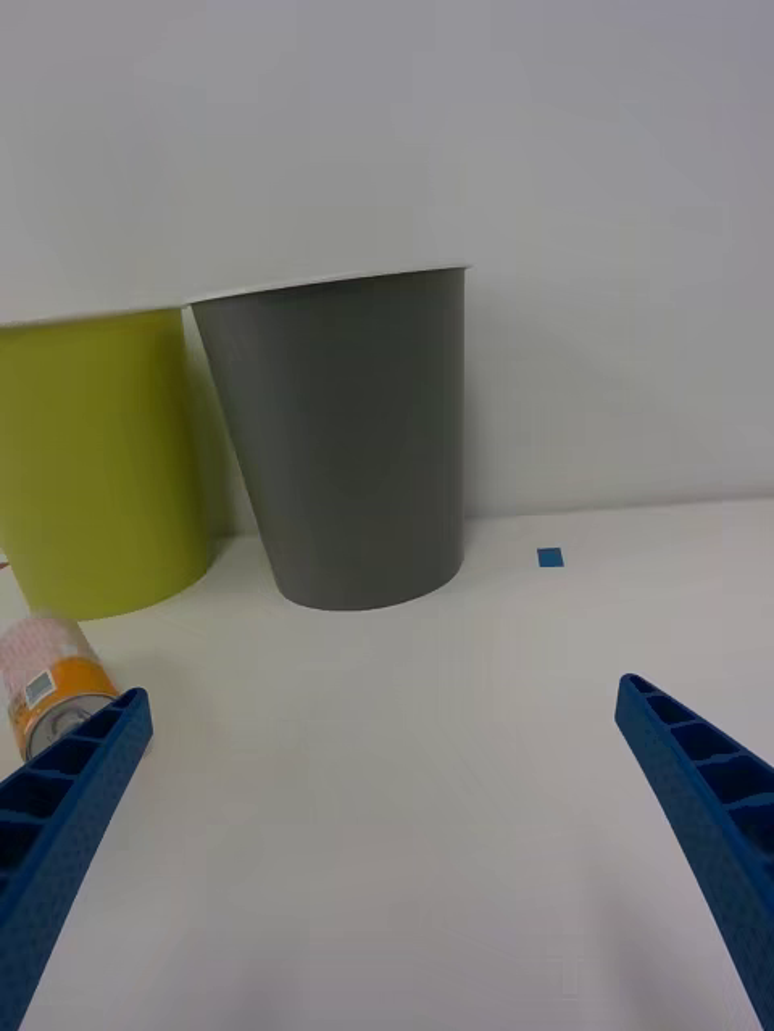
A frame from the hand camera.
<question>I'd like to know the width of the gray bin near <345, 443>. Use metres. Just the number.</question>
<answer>0.164</answer>
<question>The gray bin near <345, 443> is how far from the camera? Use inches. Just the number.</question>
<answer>16.3</answer>
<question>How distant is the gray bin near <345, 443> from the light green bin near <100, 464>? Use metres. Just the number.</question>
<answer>0.191</answer>
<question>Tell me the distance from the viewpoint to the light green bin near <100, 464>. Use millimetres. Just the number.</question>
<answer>464</answer>
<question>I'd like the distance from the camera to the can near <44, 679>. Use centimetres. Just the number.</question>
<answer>32.3</answer>
